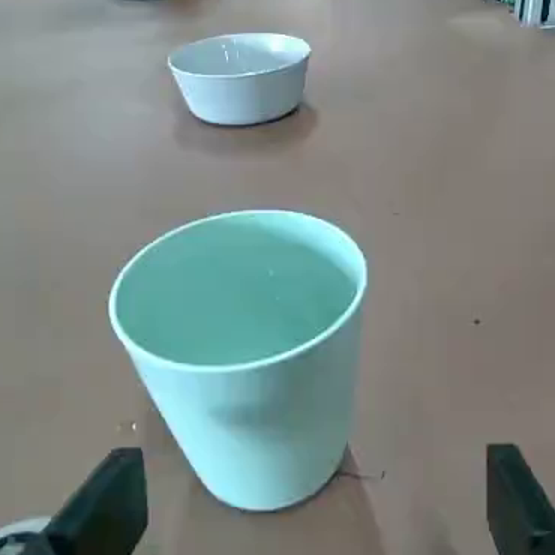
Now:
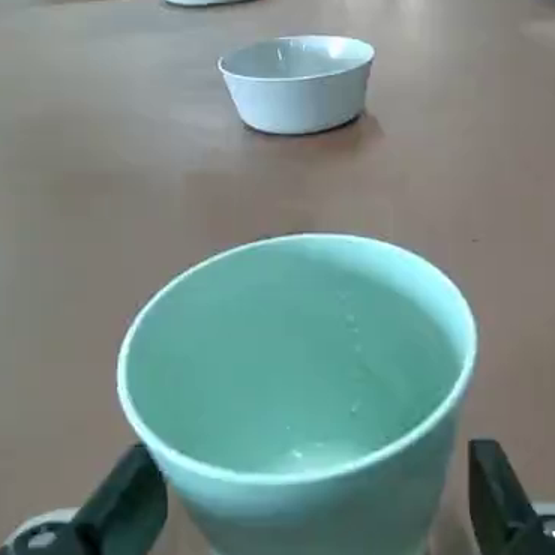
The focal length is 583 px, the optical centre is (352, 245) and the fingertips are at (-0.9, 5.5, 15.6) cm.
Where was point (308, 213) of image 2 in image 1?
[253, 194]
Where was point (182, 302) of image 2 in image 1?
[154, 266]
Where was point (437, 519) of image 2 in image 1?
[352, 421]
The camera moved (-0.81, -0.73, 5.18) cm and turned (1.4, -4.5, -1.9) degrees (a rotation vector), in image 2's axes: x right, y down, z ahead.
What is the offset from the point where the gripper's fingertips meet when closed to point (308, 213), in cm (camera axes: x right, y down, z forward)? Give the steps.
Same point in image 1: (253, 194)
Lens distortion: small
Corrected for the turn = (253, 194) rotated by (-1.4, 4.5, 1.9) degrees = (301, 206)
Parallax in x = 301 - 308 = -7 px, too small to triangulate
Depth ≈ 33.3 cm
Right of the camera = (x - centre x) · depth / focal length = (308 - 352) · 33.3 / 583 = -2.5 cm
Down from the camera = (y - centre y) · depth / focal length = (213 - 245) · 33.3 / 583 = -1.8 cm
Offset = (right, down, depth) - fingertips = (-2.5, -1.8, 33.3) - (-0.9, 5.5, 15.6) = (-1.6, -7.3, 17.7) cm
Is that point where the fingertips would close? no
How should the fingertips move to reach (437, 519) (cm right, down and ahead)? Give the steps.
Same point in image 1: (352, 421)
Lens distortion: small
Corrected for the turn = (352, 421) rotated by (-1.4, 4.5, 1.9) degrees = (392, 438)
Parallax in y = 438 - 519 = -81 px
Pixels from centre = 438 - 245 = 193 px
Depth = (focal length · move down - pixels from centre · move ahead) / parallax = (583 · (-0.73) - 193 · 5.18) / (-81) = (-425.59 - 999.74) / (-81) = -1425.33 / (-81) = 17.6 cm
Right of the camera = (x - centre x) · depth / focal length = (437 - 352) · 17.6 / 583 = 2.6 cm
Down from the camera = (y - centre y) · depth / focal length = (519 - 245) · 17.6 / 583 = 8.3 cm
Offset = (right, down, depth) - fingertips = (2.6, 8.3, 17.6) - (-0.9, 5.5, 15.6) = (3.5, 2.8, 2.0) cm
Is that point where the fingertips would close? no
